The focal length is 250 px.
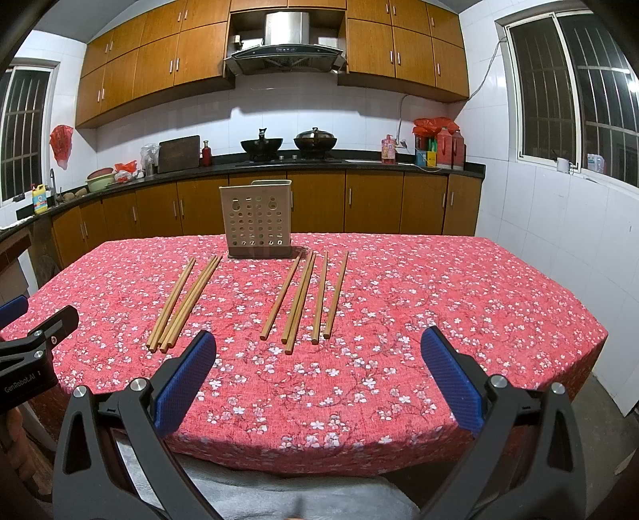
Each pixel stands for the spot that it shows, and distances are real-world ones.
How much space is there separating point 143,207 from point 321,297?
1747mm

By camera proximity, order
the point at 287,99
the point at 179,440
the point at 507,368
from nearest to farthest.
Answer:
the point at 179,440 < the point at 507,368 < the point at 287,99

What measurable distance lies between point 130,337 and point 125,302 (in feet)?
0.33

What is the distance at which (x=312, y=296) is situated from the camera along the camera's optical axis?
1.177ft

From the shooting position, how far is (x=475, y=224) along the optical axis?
179.7 cm

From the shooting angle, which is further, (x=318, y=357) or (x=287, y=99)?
(x=287, y=99)

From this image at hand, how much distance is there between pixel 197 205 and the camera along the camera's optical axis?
1.51 meters

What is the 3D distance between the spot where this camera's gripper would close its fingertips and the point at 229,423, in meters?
0.14

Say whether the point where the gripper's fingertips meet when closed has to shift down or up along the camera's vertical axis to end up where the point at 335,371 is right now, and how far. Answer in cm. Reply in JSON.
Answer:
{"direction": "down", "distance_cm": 7.6}

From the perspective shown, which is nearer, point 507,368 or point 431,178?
point 507,368

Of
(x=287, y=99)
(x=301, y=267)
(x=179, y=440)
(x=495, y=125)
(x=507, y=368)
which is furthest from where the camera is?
(x=287, y=99)

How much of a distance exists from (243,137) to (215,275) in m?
1.87

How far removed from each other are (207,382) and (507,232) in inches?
78.12

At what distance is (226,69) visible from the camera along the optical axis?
134.4 centimetres

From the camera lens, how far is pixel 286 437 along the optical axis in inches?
6.39

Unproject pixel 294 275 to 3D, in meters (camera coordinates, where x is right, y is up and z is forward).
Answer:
(-0.041, -0.025, 0.420)

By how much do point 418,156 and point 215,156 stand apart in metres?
1.78

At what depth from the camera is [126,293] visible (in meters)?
0.33

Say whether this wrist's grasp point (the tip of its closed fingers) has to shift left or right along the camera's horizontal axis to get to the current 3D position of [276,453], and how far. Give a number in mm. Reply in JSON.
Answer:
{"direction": "left", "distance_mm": 36}

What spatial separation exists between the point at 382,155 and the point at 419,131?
0.44 m

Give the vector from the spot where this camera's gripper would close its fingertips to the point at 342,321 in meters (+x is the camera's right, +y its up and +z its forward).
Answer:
(0.028, -0.041, 0.174)

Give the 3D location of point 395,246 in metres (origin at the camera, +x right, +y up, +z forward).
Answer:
(0.177, 0.032, 0.558)

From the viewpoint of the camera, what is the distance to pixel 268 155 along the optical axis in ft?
5.41

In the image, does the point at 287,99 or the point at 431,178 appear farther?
the point at 287,99

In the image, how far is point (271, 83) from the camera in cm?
170.2

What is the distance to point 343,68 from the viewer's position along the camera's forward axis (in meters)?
1.51

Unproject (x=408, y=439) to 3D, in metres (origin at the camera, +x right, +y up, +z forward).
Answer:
(0.076, -0.153, 0.159)
